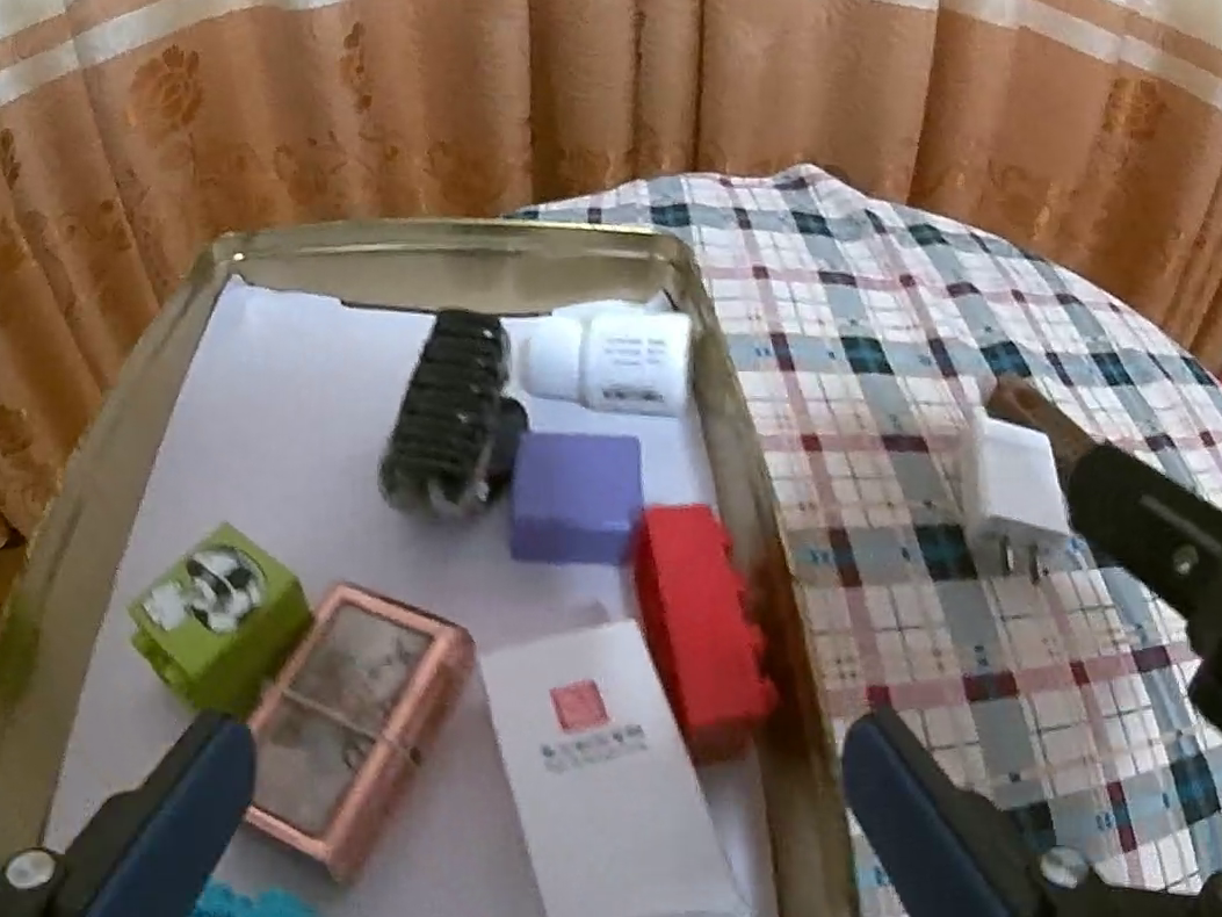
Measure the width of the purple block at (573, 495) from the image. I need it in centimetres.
3.9 centimetres
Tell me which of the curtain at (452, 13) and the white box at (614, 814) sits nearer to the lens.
the white box
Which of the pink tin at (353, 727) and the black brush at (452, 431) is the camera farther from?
the black brush
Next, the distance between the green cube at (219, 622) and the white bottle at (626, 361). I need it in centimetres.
14.5 centimetres
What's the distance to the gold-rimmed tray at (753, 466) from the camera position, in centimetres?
18.7 centimetres
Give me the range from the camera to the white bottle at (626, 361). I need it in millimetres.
224 millimetres
